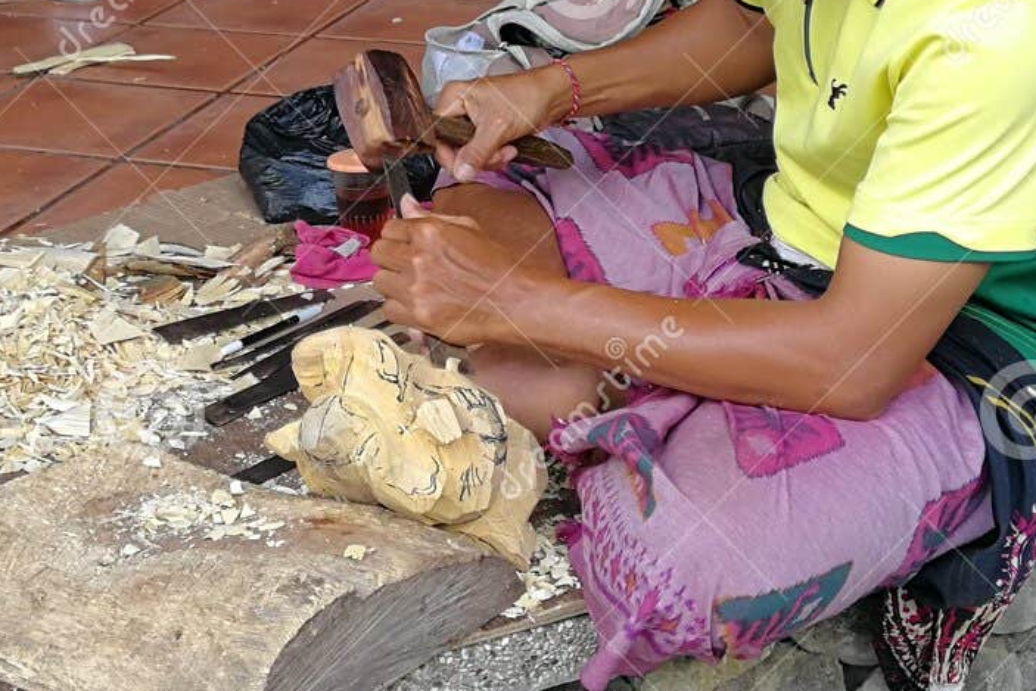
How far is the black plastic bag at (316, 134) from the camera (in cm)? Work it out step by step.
Opposite edges: (237, 166), (436, 166)
Physical size ≈ 35.7 cm
Size in the image = 436 − 237 = 199 px
Focal length ≈ 1850 px
Depth = focal length × physical size ÷ size in the image = 1850 × 35.7 ÷ 199 = 331.9 cm
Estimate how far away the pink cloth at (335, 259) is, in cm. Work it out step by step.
Opposite edges: (290, 266), (376, 266)
Physical size ≈ 13.7 cm
Size in the image = 376 − 290 = 86 px
Depth = focal length × physical size ÷ size in the image = 1850 × 13.7 ÷ 86 = 294.7 cm
